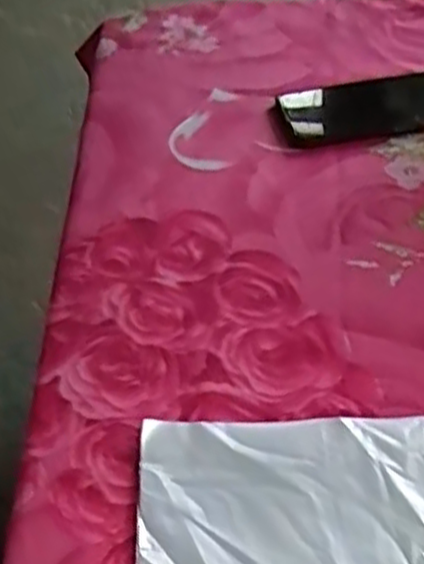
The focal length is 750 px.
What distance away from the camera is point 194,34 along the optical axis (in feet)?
2.42

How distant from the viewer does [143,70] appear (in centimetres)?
71.0

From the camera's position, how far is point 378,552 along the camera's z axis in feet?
1.24

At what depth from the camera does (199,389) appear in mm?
453

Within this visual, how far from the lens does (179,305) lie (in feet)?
1.64

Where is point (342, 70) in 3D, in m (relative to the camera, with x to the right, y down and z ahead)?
(0.116, -0.189, 0.683)

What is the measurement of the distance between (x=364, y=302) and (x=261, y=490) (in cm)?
15.3

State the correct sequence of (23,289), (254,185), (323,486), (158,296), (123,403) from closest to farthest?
(323,486)
(123,403)
(158,296)
(254,185)
(23,289)

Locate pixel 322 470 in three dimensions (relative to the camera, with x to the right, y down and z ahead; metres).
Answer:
(0.060, 0.103, 0.406)

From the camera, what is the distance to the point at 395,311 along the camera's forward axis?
48.7cm

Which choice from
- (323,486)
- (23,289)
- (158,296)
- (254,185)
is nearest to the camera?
(323,486)

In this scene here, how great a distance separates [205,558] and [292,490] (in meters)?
0.06

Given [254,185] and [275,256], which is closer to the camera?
[275,256]

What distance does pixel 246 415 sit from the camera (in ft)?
1.44

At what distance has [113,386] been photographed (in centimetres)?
45.8

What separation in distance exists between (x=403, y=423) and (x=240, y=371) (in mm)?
101

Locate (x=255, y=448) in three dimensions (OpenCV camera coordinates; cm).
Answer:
(2.4, 9.4, 41.8)

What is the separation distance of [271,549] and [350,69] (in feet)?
1.49

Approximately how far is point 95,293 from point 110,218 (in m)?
0.08

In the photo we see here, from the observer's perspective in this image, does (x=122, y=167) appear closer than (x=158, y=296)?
No

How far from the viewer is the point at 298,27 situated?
0.74m

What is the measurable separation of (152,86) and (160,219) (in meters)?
0.17

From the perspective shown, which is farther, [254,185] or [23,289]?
[23,289]
